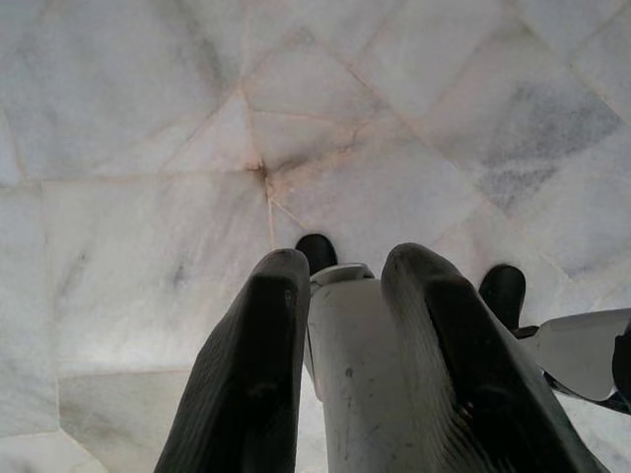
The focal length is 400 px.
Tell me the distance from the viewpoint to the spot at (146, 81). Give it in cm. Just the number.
65.1
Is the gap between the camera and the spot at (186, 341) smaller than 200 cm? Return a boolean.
True
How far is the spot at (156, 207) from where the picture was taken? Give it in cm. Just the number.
65.4
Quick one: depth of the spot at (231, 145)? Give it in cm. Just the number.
65.2
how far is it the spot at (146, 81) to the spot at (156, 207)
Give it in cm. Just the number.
20.8
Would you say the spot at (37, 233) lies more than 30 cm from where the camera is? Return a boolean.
True
